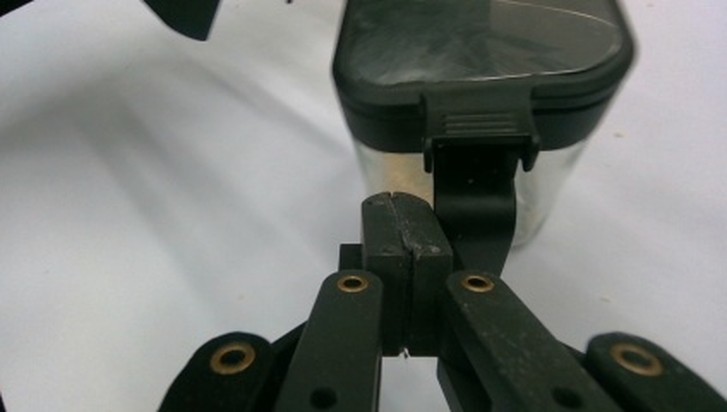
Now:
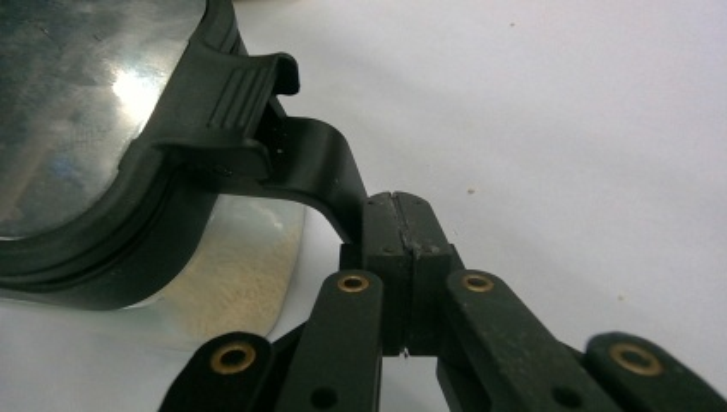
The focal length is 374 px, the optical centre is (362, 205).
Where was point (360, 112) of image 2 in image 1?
hidden
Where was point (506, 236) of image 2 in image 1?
[655, 169]
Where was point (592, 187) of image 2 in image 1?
out of view
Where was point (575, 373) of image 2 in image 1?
on the gripper
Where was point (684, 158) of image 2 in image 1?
out of view
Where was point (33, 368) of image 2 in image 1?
[256, 241]
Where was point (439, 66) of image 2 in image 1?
hidden
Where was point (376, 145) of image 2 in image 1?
hidden
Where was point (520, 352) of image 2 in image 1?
on the gripper
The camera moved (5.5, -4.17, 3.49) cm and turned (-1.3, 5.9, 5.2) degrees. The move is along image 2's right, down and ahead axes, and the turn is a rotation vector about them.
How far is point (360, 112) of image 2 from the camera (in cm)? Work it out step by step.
In image 1: hidden, so can't triangulate
Estimated depth ~ 17.9 cm
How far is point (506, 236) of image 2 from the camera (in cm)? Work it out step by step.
In image 1: (655, 169)
Lens distortion: small
With the camera's turn undone = (655, 169) rotated by (1.3, -5.9, -5.2) degrees = (594, 140)
Parallax in y = 140 - 236 = -96 px
Pixels from centre = 140 - 205 = -65 px
Depth = (focal length * move down - pixels from centre * move ahead) / parallax = (374 * (-4.17) - (-65) * 3.49) / (-96) = (-1559.58 - (-226.85)) / (-96) = -1332.73 / (-96) = 13.9 cm
